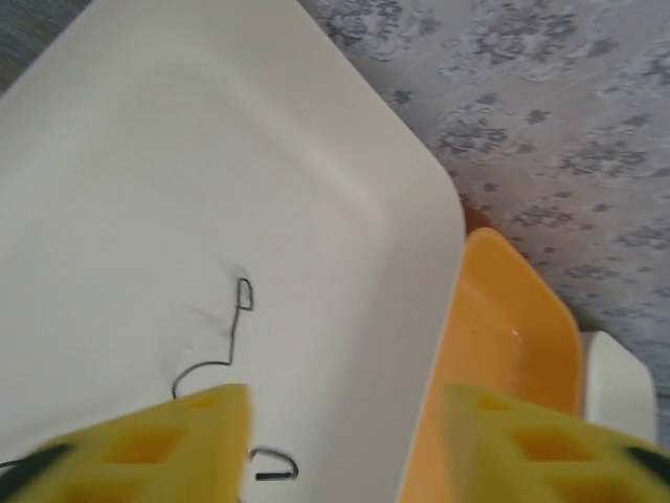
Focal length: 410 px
Question: If you stood in front of the camera facing into its lens, which hand would be on the side of the white tray at (194, 144): right or left?
Answer: right

Question: Which direction of camera yaw, right or left, would bring the white tray at (194, 144) closer to the middle of the image?
Answer: left

